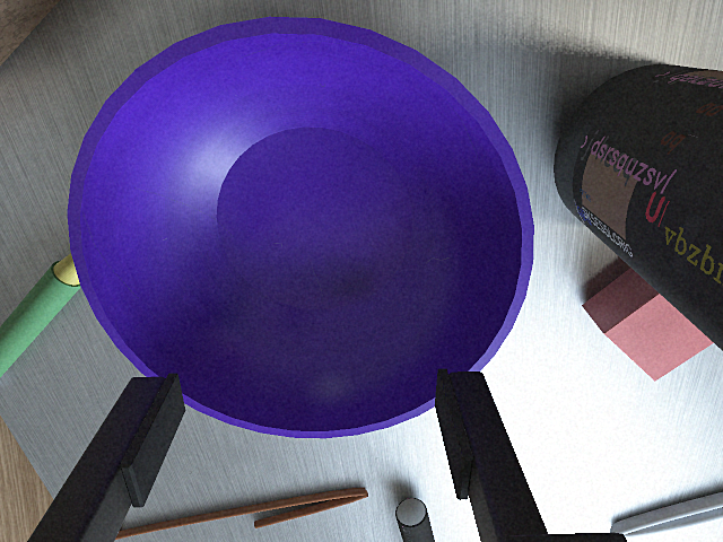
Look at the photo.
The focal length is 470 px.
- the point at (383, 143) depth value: 13.6 cm
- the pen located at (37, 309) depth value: 15.6 cm
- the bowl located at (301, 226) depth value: 15.0 cm
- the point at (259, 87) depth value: 12.1 cm
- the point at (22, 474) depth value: 21.2 cm
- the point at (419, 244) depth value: 15.0 cm
